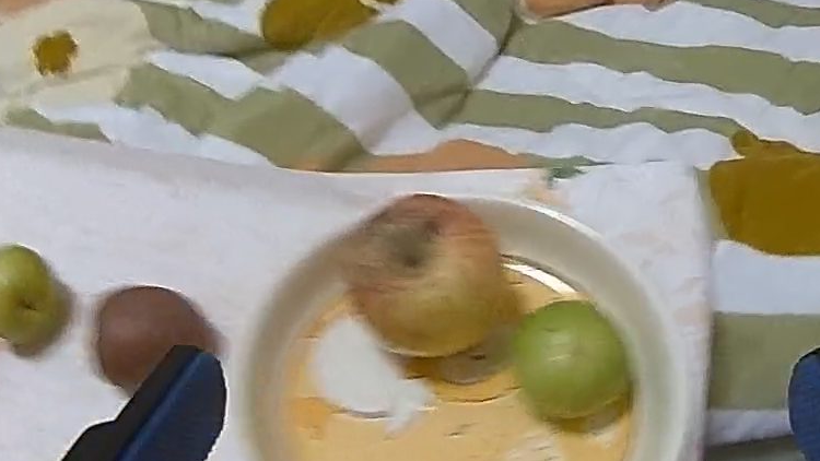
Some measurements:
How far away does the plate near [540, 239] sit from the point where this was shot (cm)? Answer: Depth: 33.8 cm.
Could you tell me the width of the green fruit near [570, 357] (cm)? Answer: I'd put it at 4.6 cm.
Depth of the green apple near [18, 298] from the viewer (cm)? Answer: Depth: 28.2 cm.
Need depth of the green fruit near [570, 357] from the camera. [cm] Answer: I'd say 26.6 cm.
